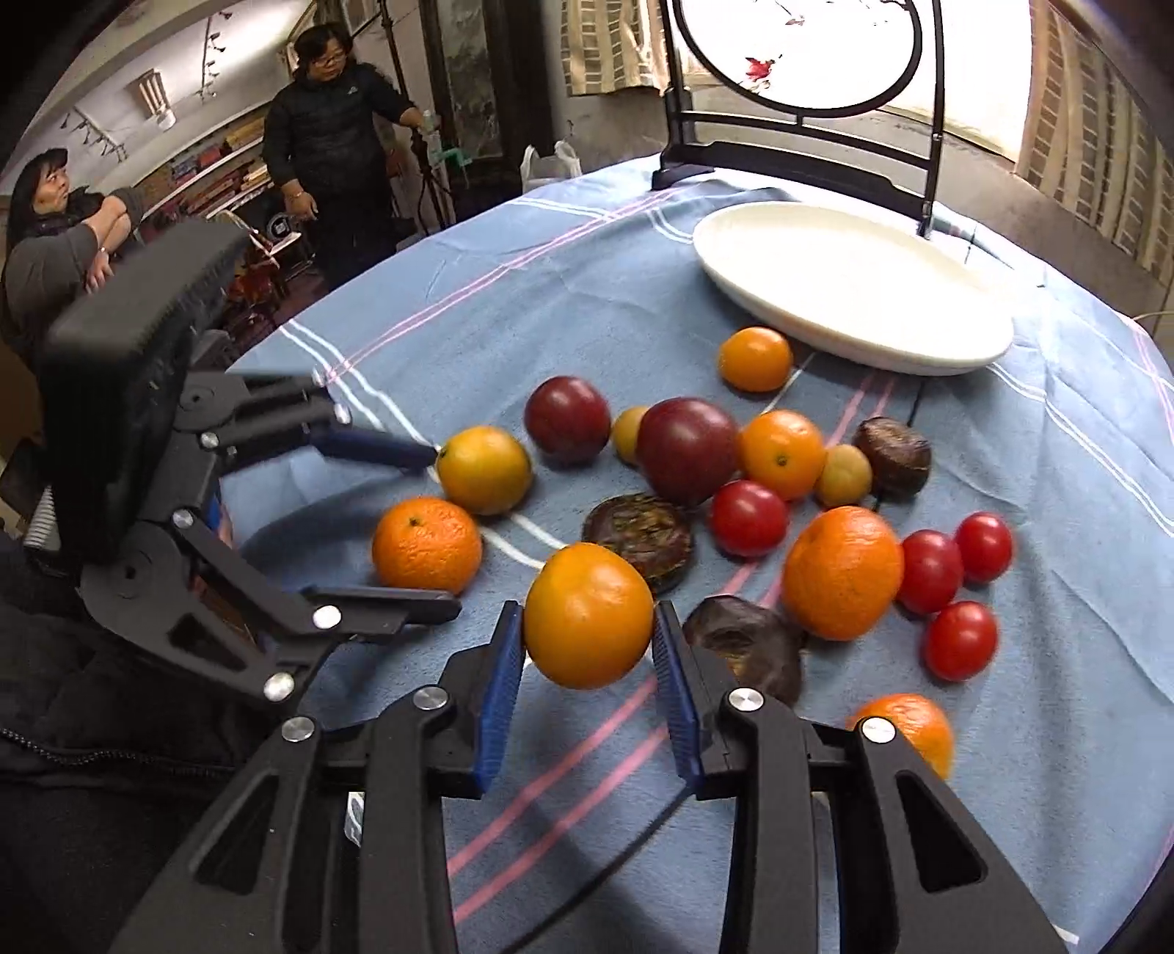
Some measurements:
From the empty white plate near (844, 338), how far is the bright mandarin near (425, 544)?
9 inches
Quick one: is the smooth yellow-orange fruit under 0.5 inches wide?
no
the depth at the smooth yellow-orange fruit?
4 inches
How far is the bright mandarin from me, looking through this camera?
6 inches
